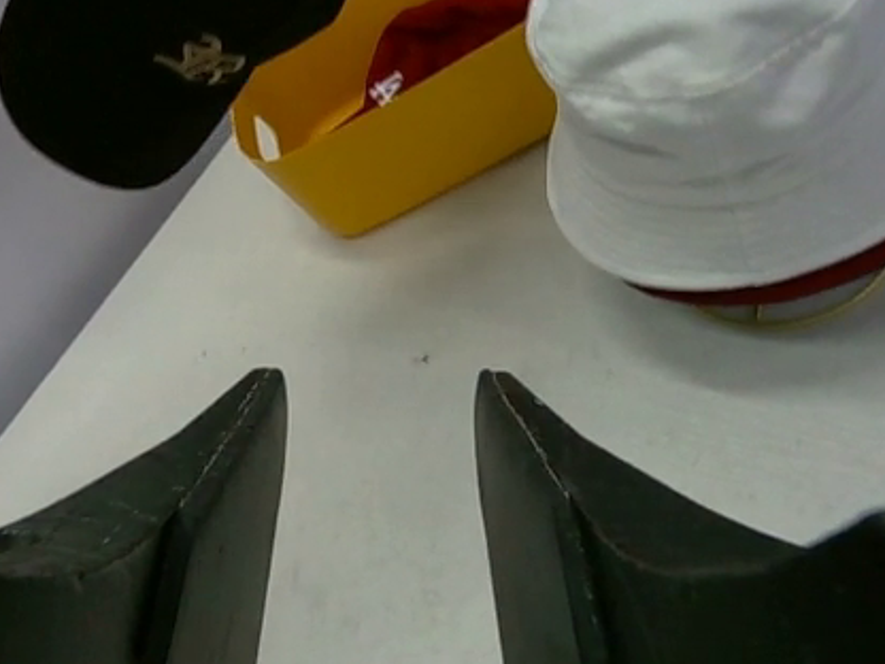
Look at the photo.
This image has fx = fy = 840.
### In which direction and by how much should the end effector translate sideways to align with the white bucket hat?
6.1 inches right

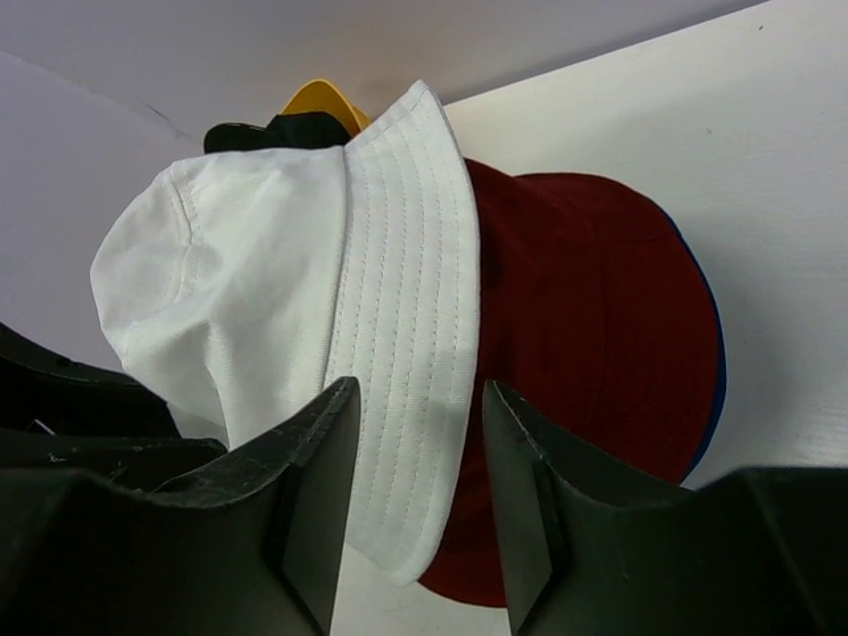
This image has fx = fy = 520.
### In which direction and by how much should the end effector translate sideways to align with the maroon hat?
2.7 inches right

